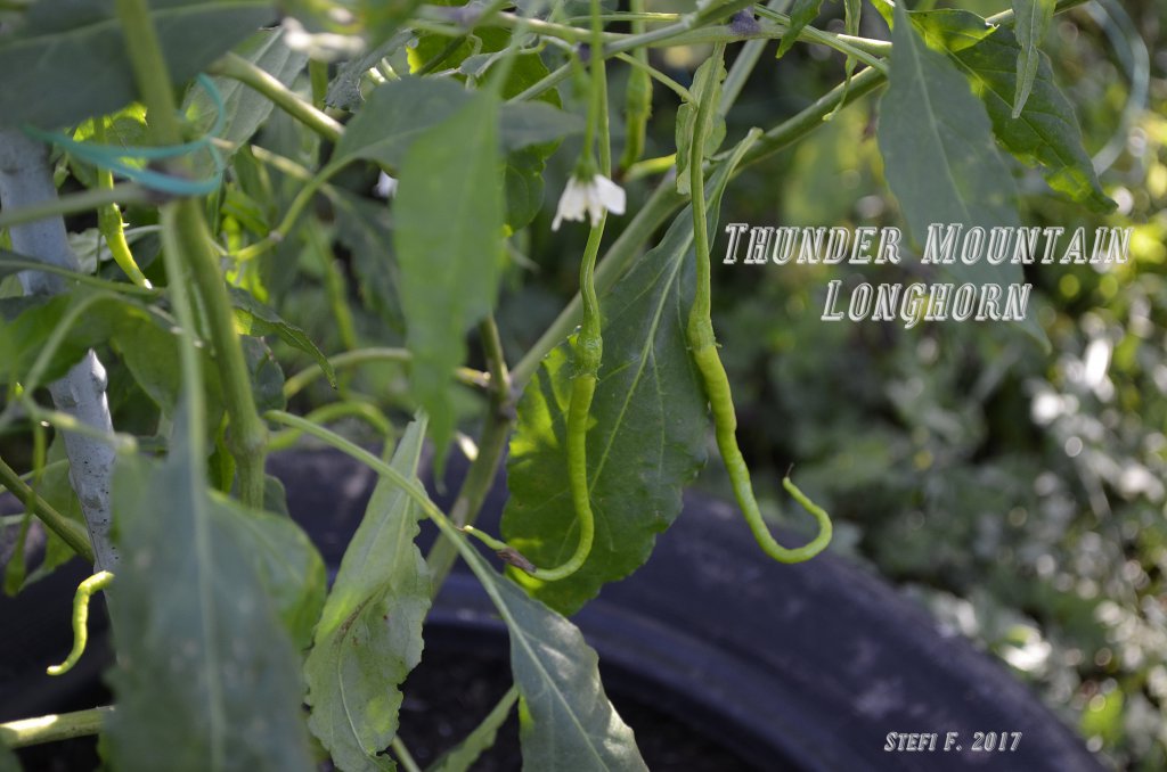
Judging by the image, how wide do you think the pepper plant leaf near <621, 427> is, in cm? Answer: 6 cm.
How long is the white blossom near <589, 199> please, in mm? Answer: 17 mm.
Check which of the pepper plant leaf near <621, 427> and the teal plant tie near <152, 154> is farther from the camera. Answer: The pepper plant leaf.
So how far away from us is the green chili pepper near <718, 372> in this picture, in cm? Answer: 49 cm.
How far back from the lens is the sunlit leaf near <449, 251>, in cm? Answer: 35 cm.
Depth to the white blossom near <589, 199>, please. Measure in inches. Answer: 17 in.
